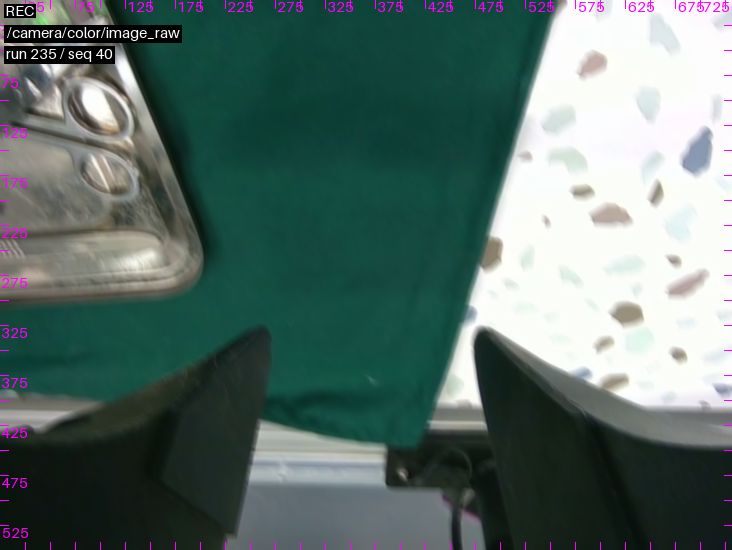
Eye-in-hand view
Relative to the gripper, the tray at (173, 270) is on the left.
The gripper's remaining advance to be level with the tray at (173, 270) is 74 mm.
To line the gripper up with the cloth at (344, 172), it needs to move 13 mm to the left.
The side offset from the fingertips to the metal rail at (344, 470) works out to 24 mm to the left.
